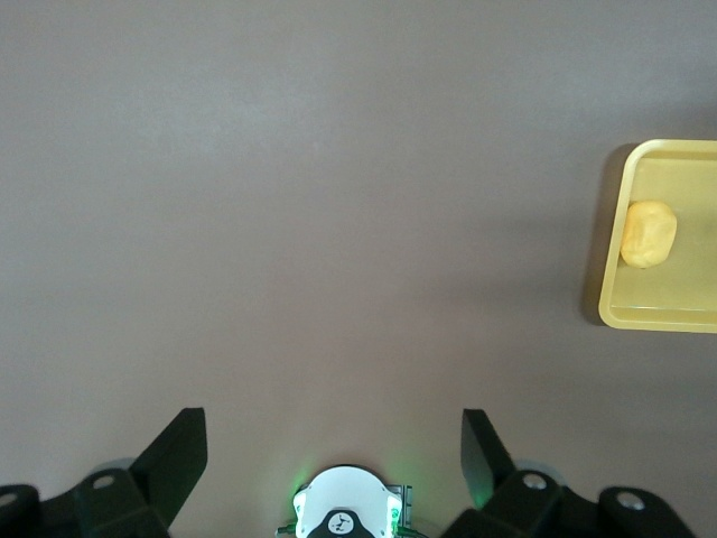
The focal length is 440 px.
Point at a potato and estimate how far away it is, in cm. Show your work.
Location: (649, 234)
Edge pixels: (642, 268), (656, 200)
Span in the image = sqrt((656 - 642)^2 + (268 - 200)^2) = 69 px
Actual span ≈ 9.1 cm
Depth = focal length * actual span / span in the image = 440 * 9.1 / 69 = 58.0 cm
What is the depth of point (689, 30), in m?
0.54
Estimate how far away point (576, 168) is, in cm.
59.0
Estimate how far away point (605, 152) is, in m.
0.58
